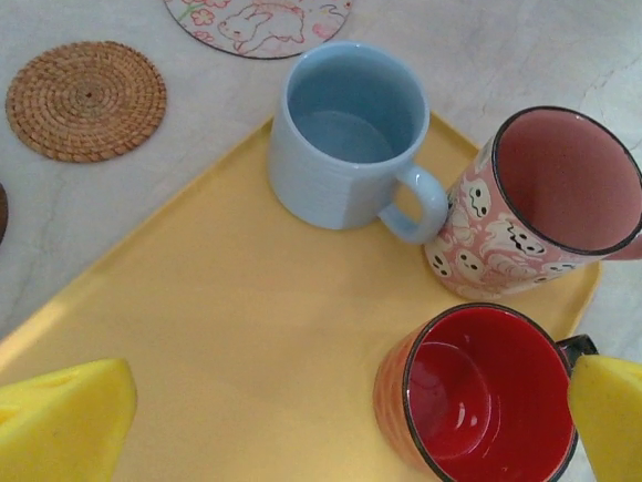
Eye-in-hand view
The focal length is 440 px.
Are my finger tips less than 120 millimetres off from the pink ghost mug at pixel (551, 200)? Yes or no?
no
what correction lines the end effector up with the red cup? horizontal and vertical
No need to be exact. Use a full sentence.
Relative to where the gripper currently aims, the red cup lies 79 millimetres right and 150 millimetres down.
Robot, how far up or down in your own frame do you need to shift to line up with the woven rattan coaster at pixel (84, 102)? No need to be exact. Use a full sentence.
Seen from the wrist camera, the woven rattan coaster at pixel (84, 102) sits off the gripper axis vertically, at 9 millimetres up.
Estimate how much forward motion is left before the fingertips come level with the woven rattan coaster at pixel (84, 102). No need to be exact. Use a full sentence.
The remaining forward travel before the fingers are even with the woven rattan coaster at pixel (84, 102) is 254 millimetres.
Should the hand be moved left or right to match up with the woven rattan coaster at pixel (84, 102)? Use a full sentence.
Compared with the jaws, the woven rattan coaster at pixel (84, 102) is off to the left.
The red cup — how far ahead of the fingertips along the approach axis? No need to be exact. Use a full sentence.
Measured along the approach axis, the fingertips are short of the red cup by 133 millimetres.
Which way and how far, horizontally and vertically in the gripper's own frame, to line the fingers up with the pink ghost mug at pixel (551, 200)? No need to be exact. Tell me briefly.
Move the gripper 131 millimetres right and 40 millimetres down.
